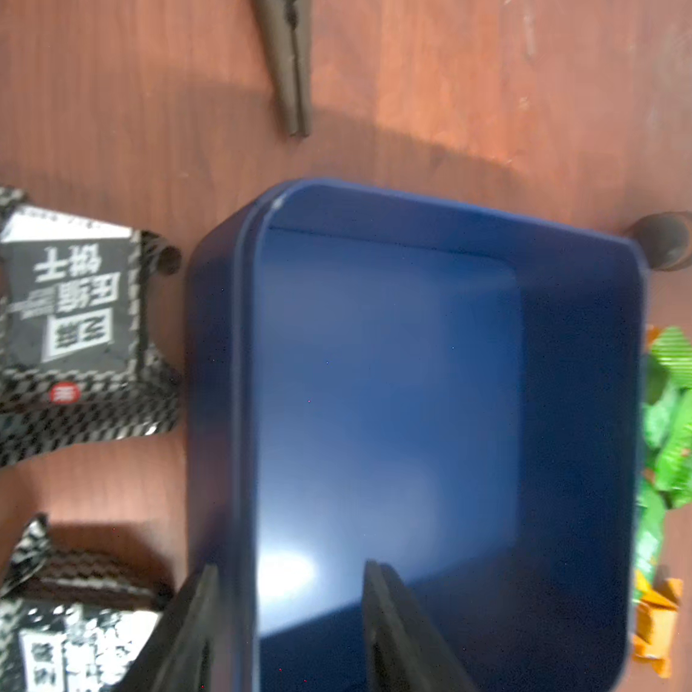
- Sighting down the gripper, is the black cookie packet at (63, 375) within 4 cm of that line? Answer yes or no.
- no
- How far should I advance the hand so its fingertips are level with the green packet at (652, 507)? (Unit: cm)
- 13.8 cm
- Must the jaws be moved left so they line up with the green packet at (652, 507)? Answer yes or no.
- no
